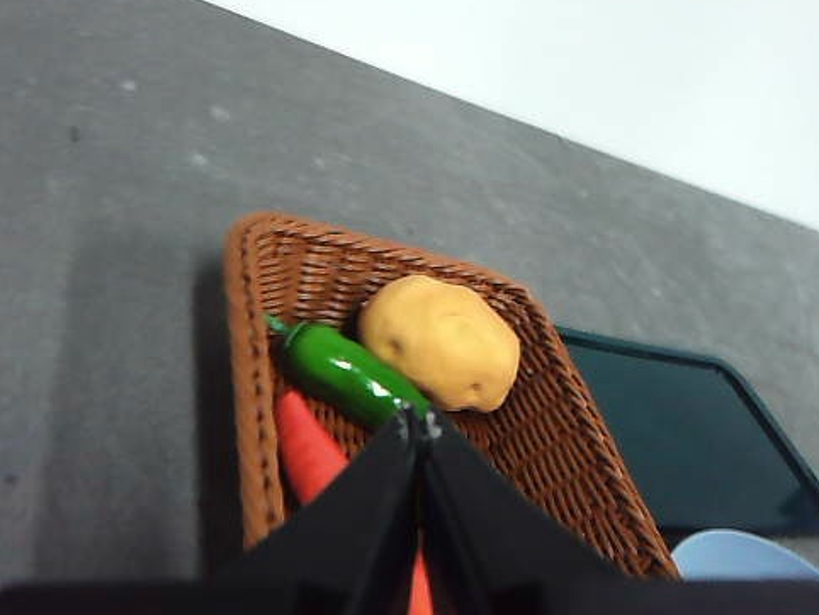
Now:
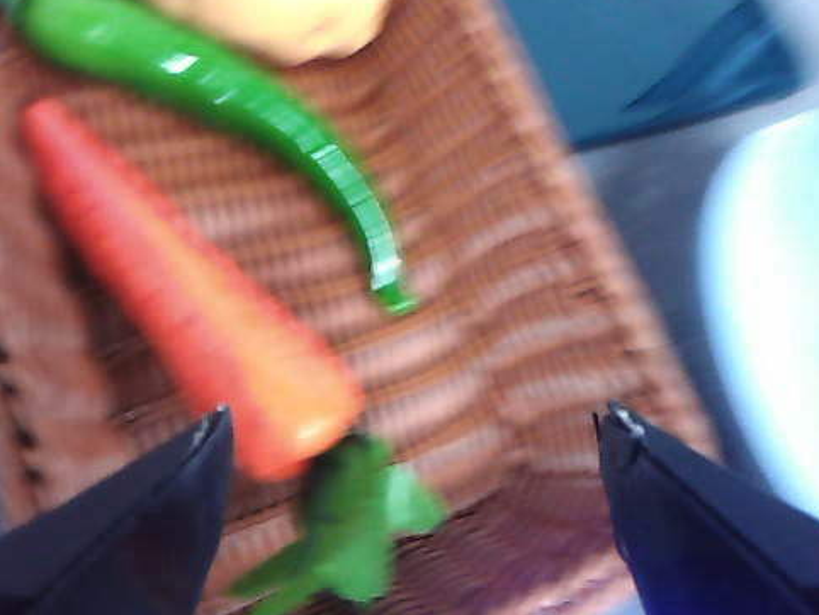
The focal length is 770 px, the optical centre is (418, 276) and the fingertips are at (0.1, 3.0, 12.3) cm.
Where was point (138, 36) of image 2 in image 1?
[361, 366]
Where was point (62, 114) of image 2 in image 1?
[303, 402]
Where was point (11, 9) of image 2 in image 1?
[290, 337]
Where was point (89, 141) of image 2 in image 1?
[315, 421]
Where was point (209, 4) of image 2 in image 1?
[411, 356]
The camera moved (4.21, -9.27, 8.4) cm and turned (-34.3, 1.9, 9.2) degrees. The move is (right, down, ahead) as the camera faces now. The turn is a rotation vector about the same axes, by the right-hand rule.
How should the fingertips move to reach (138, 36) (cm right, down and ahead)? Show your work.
In image 1: (361, 366)
Lens distortion: small
With the camera's turn undone = (361, 366) rotated by (34.3, -1.9, -9.2) degrees = (302, -113)
Disparity in x = 302 − 138 = 164 px
Pixels from centre = 302 − 418 = -116 px
Depth = (focal length × move right − pixels from centre × move ahead) ÷ disparity = (770 × 4.21 − (-116) × 8.4) ÷ 164 = (3241.7 − (-974.4)) ÷ 164 = 4216.1 ÷ 164 = 25.7 cm
Right of the camera = (x − centre x) × depth ÷ focal length = (138 − 418) × 25.7 ÷ 770 = -9.3 cm
Down from the camera = (y − centre y) × depth ÷ focal length = (36 − 276) × 25.7 ÷ 770 = -8.0 cm
From the fingertips = (right, down, depth) − fingertips = (-9.3, -8.0, 25.7) − (0.1, 3.0, 12.3) = (-9.4, -11.0, 13.4) cm
Would closing now pinch that exact spot? no
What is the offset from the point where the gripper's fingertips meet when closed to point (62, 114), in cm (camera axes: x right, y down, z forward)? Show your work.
In image 1: (303, 402)
Lens distortion: small
With the camera's turn undone = (303, 402) rotated by (34.3, -1.9, -9.2) degrees = (249, -60)
Disparity in x = 249 − 62 = 187 px
Pixels from centre = 249 − 418 = -169 px
Depth = (focal length × move right − pixels from centre × move ahead) ÷ disparity = (770 × 4.21 − (-169) × 8.4) ÷ 187 = (3241.7 − (-1419.6)) ÷ 187 = 4661.3 ÷ 187 = 24.9 cm
Right of the camera = (x − centre x) × depth ÷ focal length = (62 − 418) × 24.9 ÷ 770 = -11.5 cm
Down from the camera = (y − centre y) × depth ÷ focal length = (114 − 276) × 24.9 ÷ 770 = -5.2 cm
From the fingertips = (right, down, depth) − fingertips = (-11.5, -5.2, 24.9) − (0.1, 3.0, 12.3) = (-11.6, -8.2, 12.6) cm
Would closing now pinch that exact spot? no
